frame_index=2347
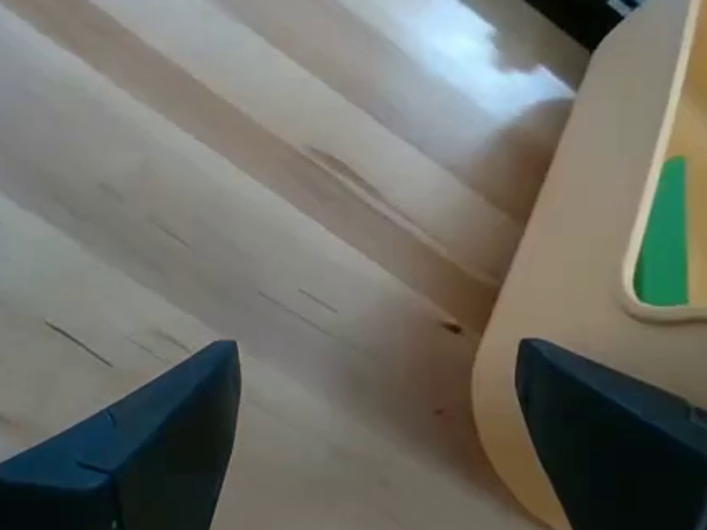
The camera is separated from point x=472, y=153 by nineteen centimetres.
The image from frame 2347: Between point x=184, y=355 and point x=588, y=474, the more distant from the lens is point x=184, y=355.
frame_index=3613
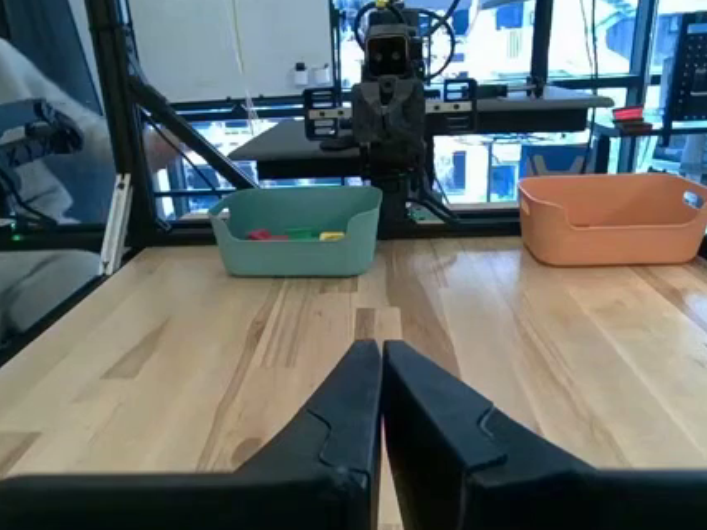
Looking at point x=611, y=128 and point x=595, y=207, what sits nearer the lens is point x=595, y=207.
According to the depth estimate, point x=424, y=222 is seventy-six centimetres from the camera.
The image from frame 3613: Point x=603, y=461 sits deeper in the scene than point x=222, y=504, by thirty centimetres.
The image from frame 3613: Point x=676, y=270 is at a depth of sixty-one centimetres.
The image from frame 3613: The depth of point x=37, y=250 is eighty-five centimetres.
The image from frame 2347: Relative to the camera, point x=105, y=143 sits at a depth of fourteen centimetres.
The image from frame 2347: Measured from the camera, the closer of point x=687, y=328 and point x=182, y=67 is point x=687, y=328.
